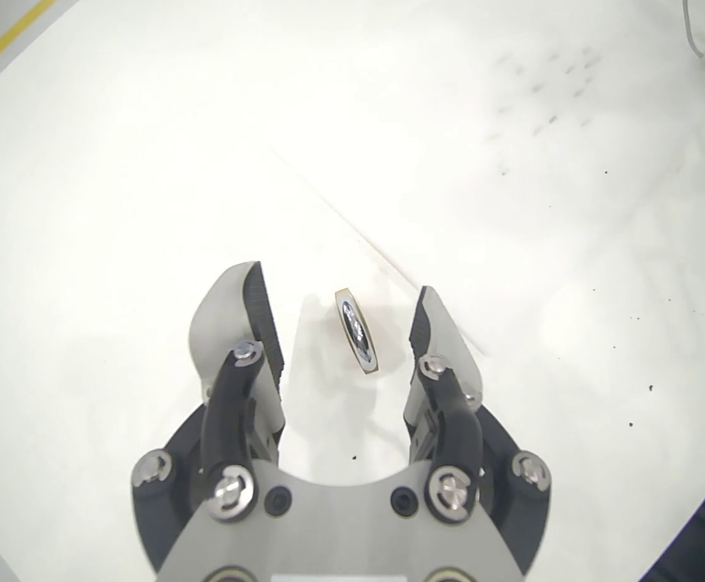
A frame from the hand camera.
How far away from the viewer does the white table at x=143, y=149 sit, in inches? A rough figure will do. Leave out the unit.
8
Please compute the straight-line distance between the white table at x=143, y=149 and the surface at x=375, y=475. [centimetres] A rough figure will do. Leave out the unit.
26
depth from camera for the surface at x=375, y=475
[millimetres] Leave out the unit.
177
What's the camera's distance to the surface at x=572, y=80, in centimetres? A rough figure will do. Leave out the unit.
20
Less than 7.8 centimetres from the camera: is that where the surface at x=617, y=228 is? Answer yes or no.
no
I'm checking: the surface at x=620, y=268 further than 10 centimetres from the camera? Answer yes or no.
yes
